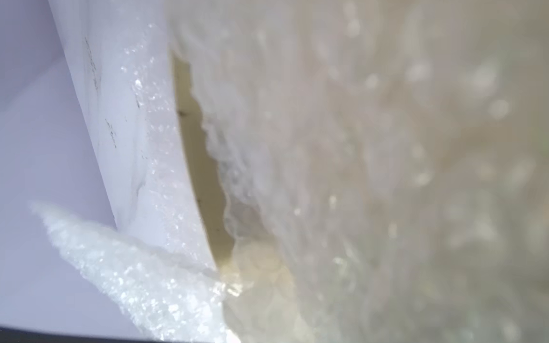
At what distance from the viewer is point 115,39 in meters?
0.246

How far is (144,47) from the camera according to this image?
19.0 centimetres

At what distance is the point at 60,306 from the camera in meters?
0.522

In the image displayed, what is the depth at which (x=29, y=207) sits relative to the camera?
0.499 m

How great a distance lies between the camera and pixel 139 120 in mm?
251

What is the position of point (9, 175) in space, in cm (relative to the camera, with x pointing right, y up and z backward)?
(-34.5, -1.0, -48.7)

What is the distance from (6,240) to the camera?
48.7 centimetres

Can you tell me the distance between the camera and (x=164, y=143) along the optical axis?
21.2 centimetres

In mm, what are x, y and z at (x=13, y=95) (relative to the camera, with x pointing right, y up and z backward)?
(-332, 87, -486)

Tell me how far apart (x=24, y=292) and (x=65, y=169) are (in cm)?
17.2

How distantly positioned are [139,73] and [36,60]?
36.9cm

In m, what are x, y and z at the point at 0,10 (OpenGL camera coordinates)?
(-0.330, 0.179, -0.477)

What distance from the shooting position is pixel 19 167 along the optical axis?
0.492 meters

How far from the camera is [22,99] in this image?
1.612 ft
